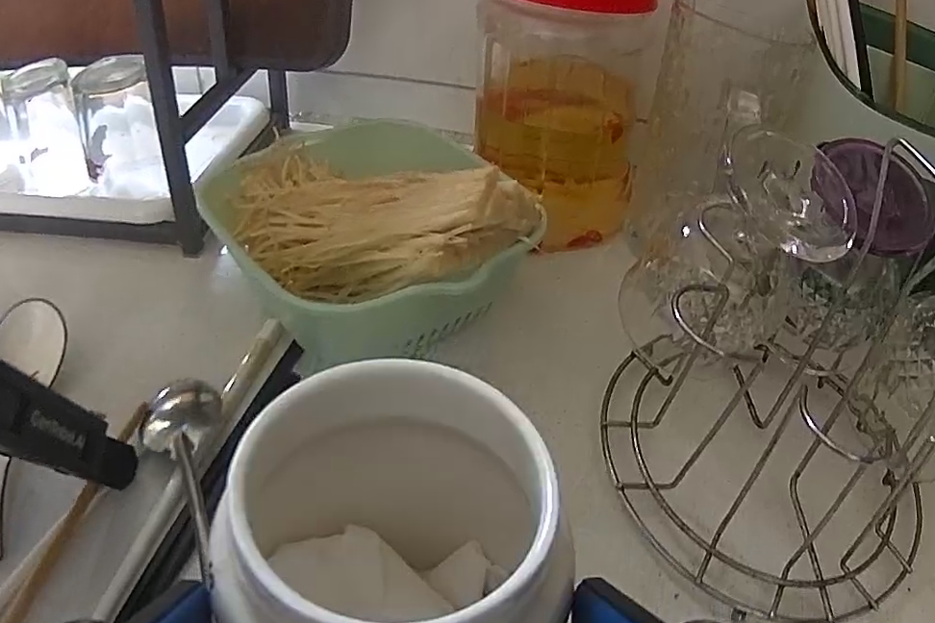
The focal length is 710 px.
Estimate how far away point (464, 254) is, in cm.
27.5
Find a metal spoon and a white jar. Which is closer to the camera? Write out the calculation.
Metal spoon: pixel (187, 410), depth: about 29.3 cm
White jar: pixel (416, 453), depth: about 15.3 cm
Comparison: 15.3 < 29.3
Answer: white jar
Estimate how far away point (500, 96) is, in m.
0.353
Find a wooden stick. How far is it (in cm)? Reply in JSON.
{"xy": [42, 570], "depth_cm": 25.9}
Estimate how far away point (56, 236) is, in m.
0.409
